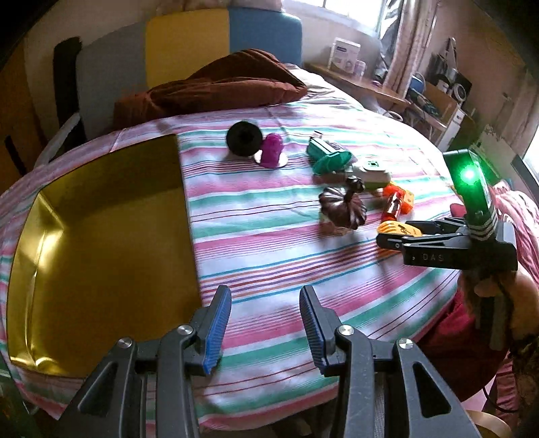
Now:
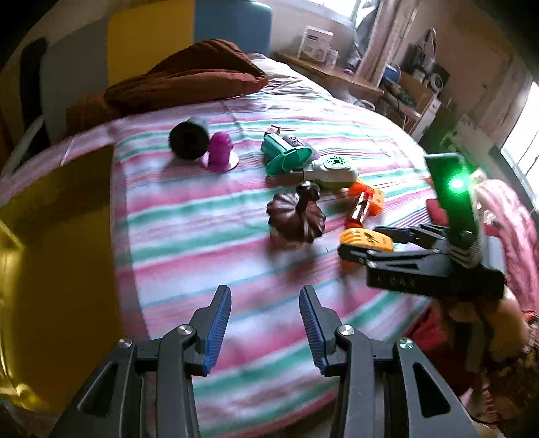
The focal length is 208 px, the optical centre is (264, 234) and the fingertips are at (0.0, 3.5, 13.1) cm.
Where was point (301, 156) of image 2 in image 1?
[343, 159]
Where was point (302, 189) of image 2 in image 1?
[350, 181]
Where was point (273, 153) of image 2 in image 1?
[318, 154]
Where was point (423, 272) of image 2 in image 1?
[449, 247]
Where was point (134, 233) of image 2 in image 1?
[196, 213]
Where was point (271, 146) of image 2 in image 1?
[316, 148]
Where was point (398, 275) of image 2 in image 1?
[429, 251]
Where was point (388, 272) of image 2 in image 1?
[421, 249]
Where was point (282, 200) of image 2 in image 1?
[331, 192]
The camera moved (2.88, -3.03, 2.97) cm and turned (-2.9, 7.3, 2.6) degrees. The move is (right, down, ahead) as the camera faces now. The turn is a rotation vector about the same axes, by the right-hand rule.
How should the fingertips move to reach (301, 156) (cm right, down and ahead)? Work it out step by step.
Same point in image 1: (343, 159)
Lens distortion: too large to triangulate
Depth ≈ 28.1 cm
Right of the camera ≈ 5.3 cm
Down from the camera ≈ -11.3 cm
Offset = (right, down, depth) − fingertips = (5.3, -11.3, 28.1) − (0.0, 3.5, 13.1) = (5.3, -14.8, 15.0) cm
If I closed now, would that point be between the fingertips? no
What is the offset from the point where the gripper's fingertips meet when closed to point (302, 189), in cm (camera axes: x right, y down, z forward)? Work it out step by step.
Same point in image 1: (350, 181)
Lens distortion: too large to triangulate
Depth ≈ 18.4 cm
Right of the camera ≈ 3.5 cm
Down from the camera ≈ -4.2 cm
Offset = (right, down, depth) − fingertips = (3.5, -4.2, 18.4) − (0.0, 3.5, 13.1) = (3.5, -7.7, 5.3) cm
If I closed now, would that point be between the fingertips? no
